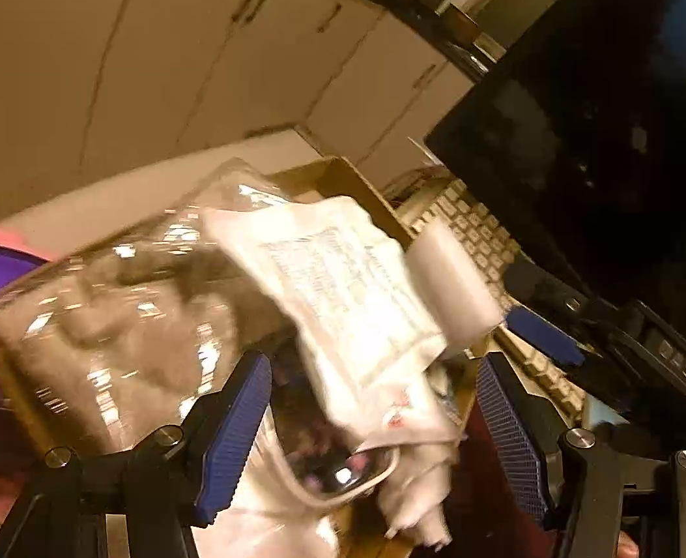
Prompt: is there a dark monitor here
Return a boolean.
Response: true

Prompt: Give the pixel coordinates of a white printed packet.
Response: column 340, row 299

Prompt: How far away does pixel column 578, row 19 sit from the point where this was shot? No need to be exact. Don't use digits.
Response: twenty-five centimetres

Prompt: Is pixel column 235, row 323 or pixel column 605, row 6 the nearer one?
Response: pixel column 235, row 323

